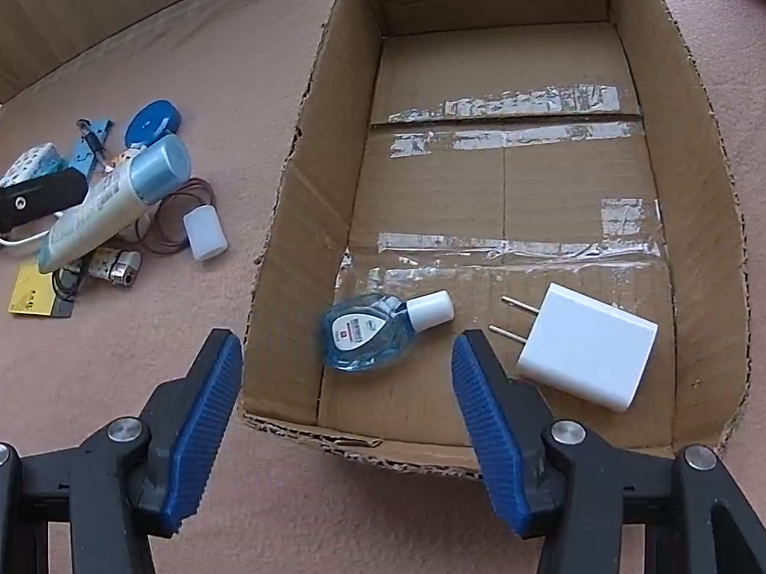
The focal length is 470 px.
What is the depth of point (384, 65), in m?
0.28
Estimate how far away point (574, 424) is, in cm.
7.5
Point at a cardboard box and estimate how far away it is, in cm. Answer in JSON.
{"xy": [505, 124], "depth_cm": 23.4}
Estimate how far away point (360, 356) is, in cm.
18.5
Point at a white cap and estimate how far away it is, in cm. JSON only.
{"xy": [429, 309], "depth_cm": 18.5}
